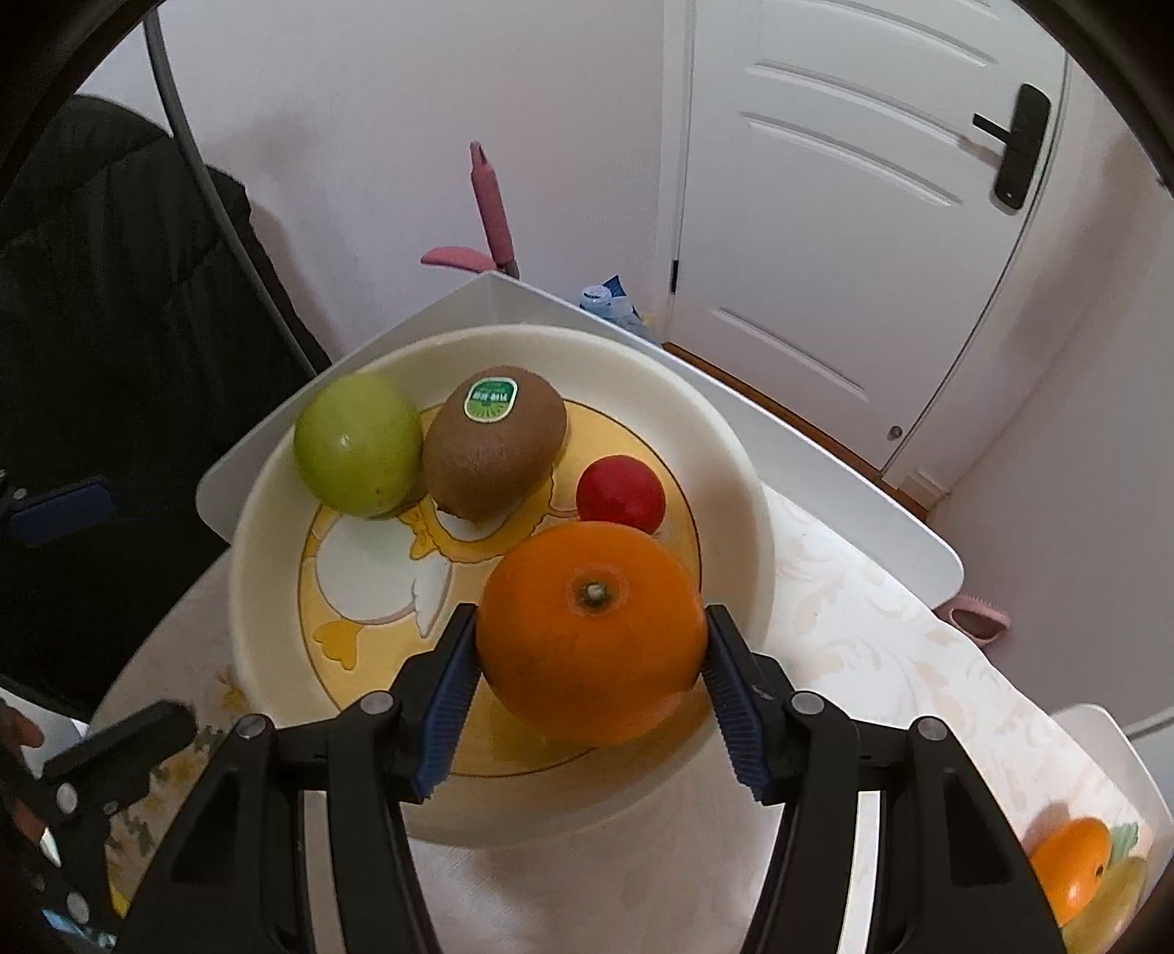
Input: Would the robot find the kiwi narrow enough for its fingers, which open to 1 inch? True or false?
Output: False
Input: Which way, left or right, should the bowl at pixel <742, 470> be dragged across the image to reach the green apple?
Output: left
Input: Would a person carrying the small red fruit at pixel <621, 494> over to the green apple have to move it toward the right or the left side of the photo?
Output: left
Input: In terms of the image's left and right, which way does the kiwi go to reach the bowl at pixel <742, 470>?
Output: right
